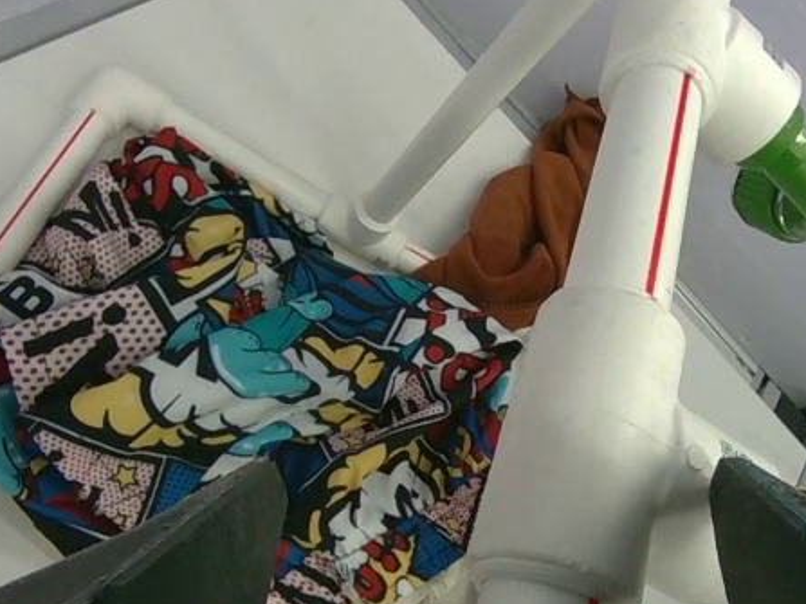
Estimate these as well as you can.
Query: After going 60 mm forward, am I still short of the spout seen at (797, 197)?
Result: Yes
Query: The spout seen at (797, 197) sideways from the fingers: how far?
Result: 106 mm to the right, roughly.
